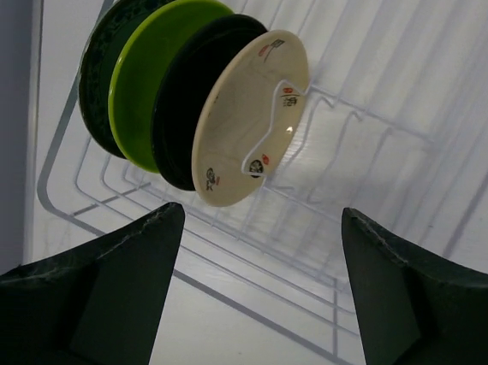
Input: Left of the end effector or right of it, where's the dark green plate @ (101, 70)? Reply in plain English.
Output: To reach the dark green plate @ (101, 70), the hand has to go left.
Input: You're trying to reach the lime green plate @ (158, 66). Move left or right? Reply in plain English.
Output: Aligning the TCP with the lime green plate @ (158, 66) requires a shift to the left.
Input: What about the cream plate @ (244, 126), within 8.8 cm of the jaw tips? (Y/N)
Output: N
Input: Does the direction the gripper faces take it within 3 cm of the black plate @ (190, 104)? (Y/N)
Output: N
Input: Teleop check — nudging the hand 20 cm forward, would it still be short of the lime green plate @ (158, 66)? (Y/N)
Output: N
